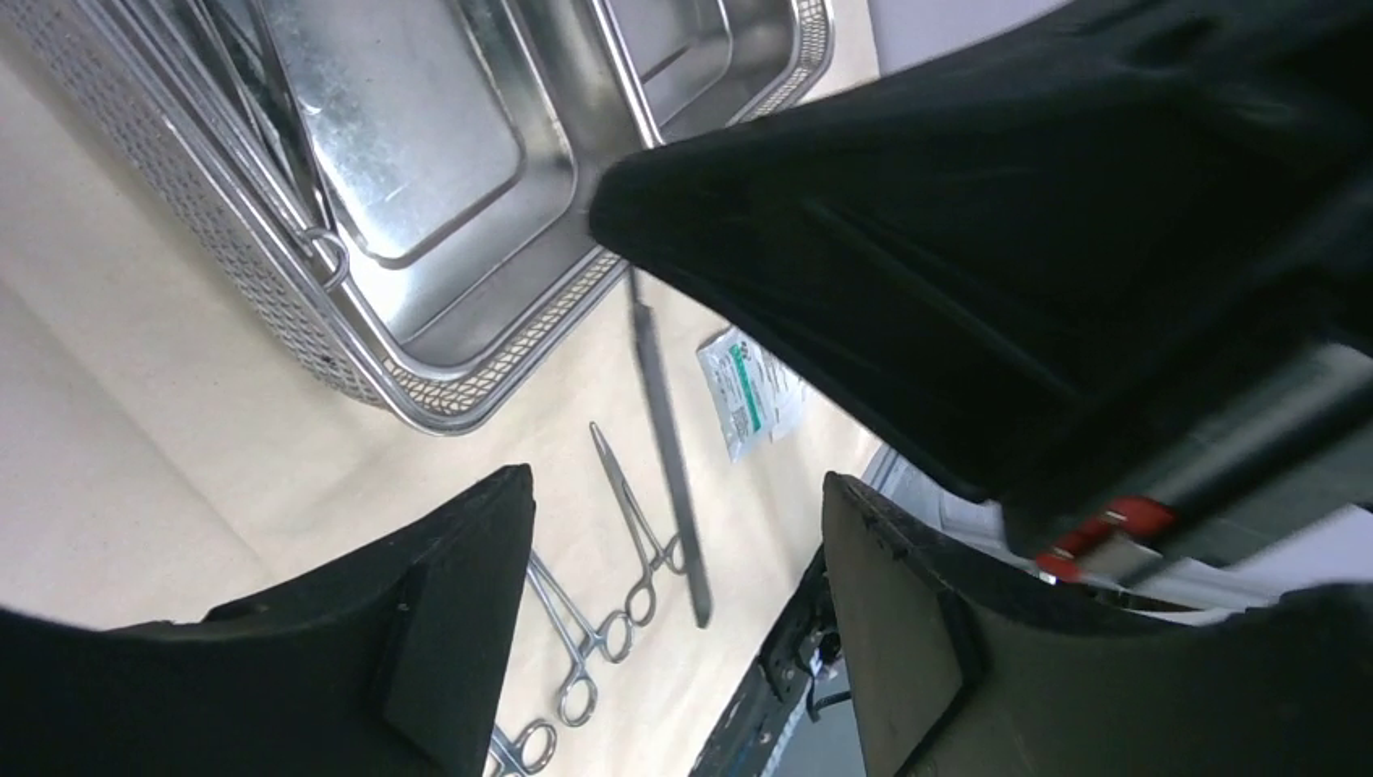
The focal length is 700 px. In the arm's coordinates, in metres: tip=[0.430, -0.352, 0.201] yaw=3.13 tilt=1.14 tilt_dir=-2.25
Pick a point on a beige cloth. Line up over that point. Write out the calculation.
Beige cloth: pixel (198, 473)
Spot straight below the gripper: (674, 476)
Gap right in the image ≈ -0.032 m
Gap up in the image ≈ -0.015 m
Image right, in the arm's axes = (cos(yaw), sin(yaw)) = (cos(3.13), sin(3.13)) = (-1.000, 0.012)
Image up, in the arm's axes = (-sin(yaw), cos(yaw)) = (-0.012, -1.000)
Move = gap right · image right + gap up · image up = -0.032 · (-1.000, 0.012) + (-0.015) · (-0.012, -1.000) = (0.032, 0.015) m
Target = tip + move = (0.430, -0.352) + (0.032, 0.015) = (0.462, -0.337) m
Length of the move = √(0.032² + 0.015²) = 0.035 m
Already lined up (within 0.02 m)? 0.035 ≥ 0.02, so no
